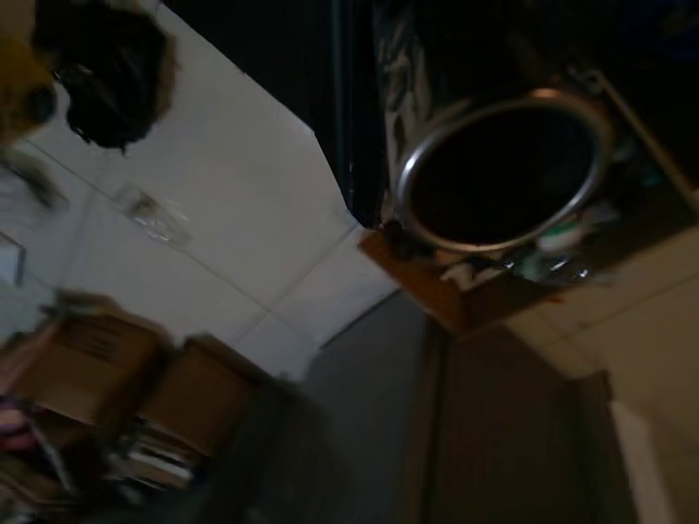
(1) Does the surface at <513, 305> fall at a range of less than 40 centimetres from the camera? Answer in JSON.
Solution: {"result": false}
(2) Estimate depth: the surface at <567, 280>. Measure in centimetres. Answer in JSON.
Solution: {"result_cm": 70.8}
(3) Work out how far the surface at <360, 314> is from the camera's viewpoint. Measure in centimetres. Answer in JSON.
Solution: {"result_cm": 112.4}
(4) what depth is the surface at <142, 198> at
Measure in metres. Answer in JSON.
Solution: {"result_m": 1.052}
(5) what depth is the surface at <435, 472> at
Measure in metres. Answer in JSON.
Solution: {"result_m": 0.650}
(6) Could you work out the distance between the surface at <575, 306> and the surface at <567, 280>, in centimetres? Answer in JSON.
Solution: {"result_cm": 27.4}
